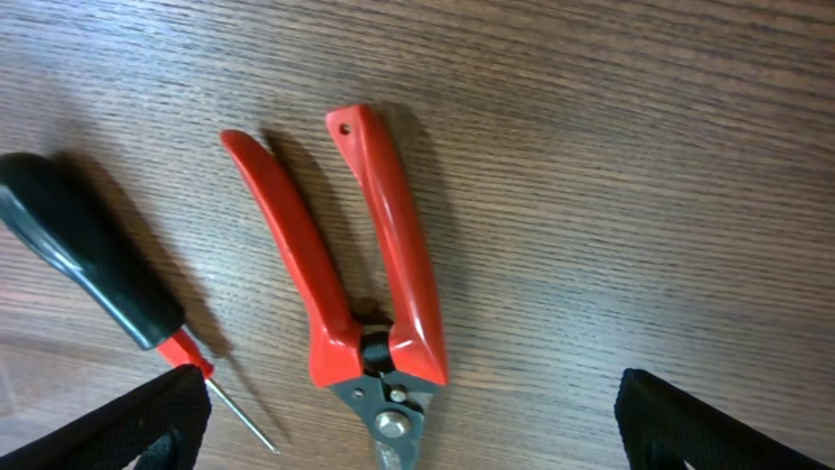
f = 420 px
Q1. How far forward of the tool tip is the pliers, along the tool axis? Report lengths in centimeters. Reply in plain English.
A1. Depth-wise, along the approach, the pliers lies in front of the fingers by 4.7cm.

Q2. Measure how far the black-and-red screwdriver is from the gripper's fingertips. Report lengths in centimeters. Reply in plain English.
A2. The straight-line distance between the gripper tips and the black-and-red screwdriver is 12.7cm.

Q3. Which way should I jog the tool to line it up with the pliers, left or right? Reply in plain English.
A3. In this image, the pliers sits on the gripper's left.

